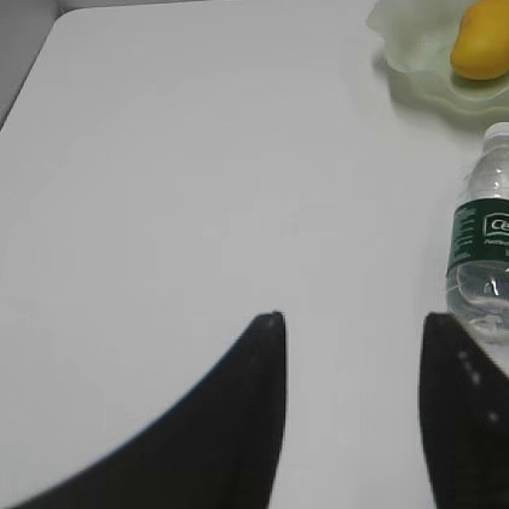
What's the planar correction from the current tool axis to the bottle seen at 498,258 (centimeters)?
9.0 centimeters right, then 8.2 centimeters down
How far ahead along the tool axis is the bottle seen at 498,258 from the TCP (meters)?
0.214 meters
